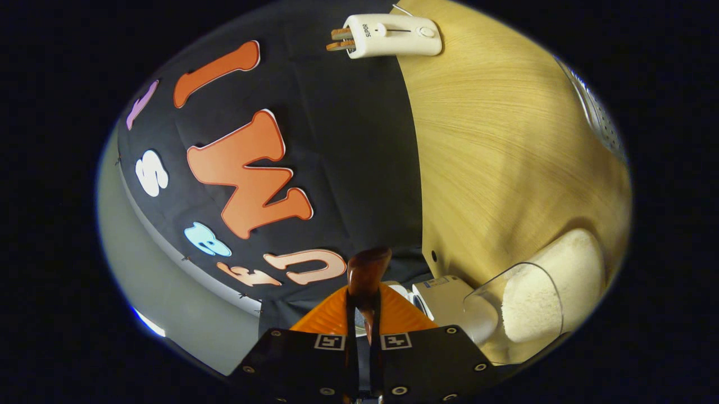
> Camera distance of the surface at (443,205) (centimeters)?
Roughly 49.4 centimeters.
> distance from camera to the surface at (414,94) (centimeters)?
Maybe 38.2 centimeters.
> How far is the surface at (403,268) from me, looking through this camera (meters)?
0.835 meters or so.
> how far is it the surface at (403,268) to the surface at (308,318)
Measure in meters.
Somewhere around 0.833 meters.
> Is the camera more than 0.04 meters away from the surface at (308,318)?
Yes
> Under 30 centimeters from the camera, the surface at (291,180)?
No
